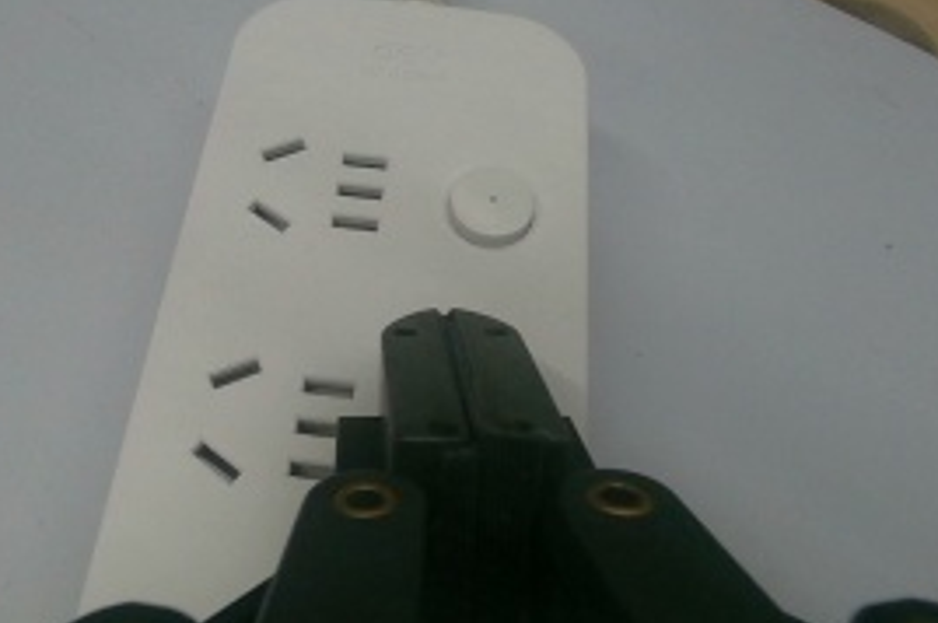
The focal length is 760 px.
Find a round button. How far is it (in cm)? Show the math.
Position in the image: (491, 197)
Opposite edges: (449, 208), (533, 208)
Size in pixels = 533 - 449 = 84 px
Physical size ≈ 1.4 cm
Distance from the camera = focal length × physical size / size in pixels = 760 × 1.4 / 84 = 12.7 cm
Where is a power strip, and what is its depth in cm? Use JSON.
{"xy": [390, 197], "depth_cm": 12.8}
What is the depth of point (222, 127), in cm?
13.4
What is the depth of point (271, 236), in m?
0.125
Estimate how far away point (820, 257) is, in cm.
16.4
